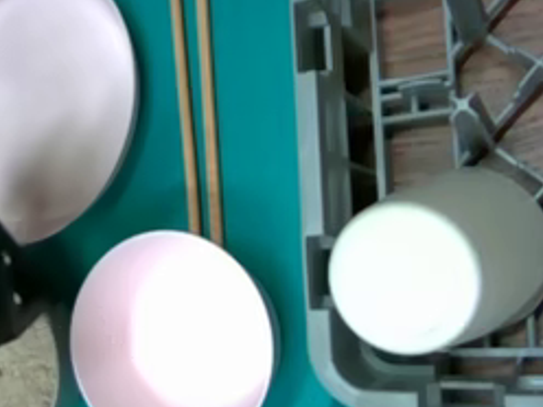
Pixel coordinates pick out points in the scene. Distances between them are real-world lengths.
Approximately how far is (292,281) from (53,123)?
0.190 metres

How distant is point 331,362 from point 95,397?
0.534 feet

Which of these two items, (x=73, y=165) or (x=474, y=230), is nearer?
(x=474, y=230)

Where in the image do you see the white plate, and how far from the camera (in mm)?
(25,90), 462 mm

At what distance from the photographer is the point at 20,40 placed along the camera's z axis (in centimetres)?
46.4

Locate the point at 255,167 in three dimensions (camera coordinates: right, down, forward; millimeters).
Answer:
(-10, -20, 403)

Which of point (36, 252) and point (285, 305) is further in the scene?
point (36, 252)

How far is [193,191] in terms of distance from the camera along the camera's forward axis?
1.351 feet

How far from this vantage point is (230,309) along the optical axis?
15.33 inches

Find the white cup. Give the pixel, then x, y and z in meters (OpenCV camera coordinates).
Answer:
[430, 265], at (0.055, 0.022, 0.261)

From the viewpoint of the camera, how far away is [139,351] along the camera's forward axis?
406 mm

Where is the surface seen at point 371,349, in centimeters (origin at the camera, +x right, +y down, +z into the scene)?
(4.1, 6.1, 30.3)

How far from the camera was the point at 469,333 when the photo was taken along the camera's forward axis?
0.269 meters

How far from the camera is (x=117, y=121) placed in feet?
1.414

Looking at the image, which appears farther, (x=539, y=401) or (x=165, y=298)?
(x=165, y=298)

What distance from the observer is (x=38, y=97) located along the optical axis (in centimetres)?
45.8

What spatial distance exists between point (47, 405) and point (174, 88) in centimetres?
21.1

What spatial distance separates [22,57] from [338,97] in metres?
0.250

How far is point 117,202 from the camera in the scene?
1.426ft
